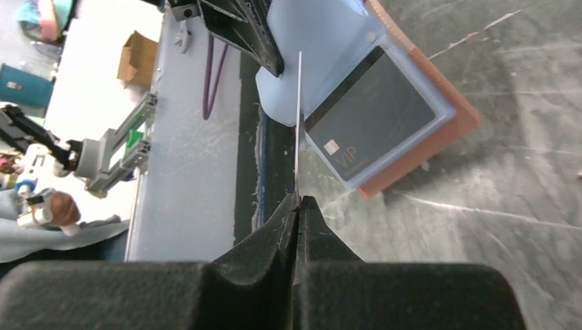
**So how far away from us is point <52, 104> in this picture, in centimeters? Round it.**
Around 244 cm.

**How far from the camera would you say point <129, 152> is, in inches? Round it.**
I'd say 33 in.

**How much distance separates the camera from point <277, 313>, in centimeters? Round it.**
It's about 6 cm away.

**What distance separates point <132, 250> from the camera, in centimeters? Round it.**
Roughly 74 cm from the viewpoint.

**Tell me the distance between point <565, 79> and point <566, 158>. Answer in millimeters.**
Approximately 47 mm.

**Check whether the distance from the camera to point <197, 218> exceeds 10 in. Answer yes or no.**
yes

